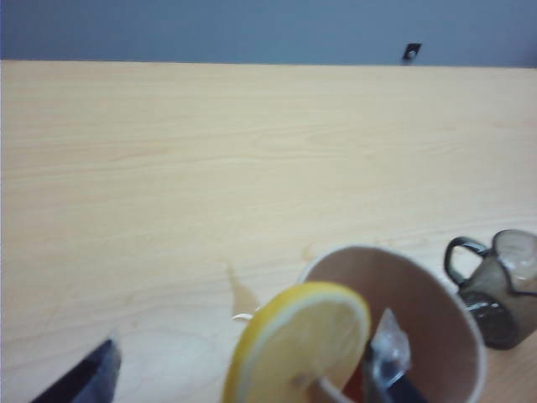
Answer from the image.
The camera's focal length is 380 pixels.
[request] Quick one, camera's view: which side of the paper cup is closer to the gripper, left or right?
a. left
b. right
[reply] a
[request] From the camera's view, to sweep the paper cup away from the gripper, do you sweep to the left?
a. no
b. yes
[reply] a
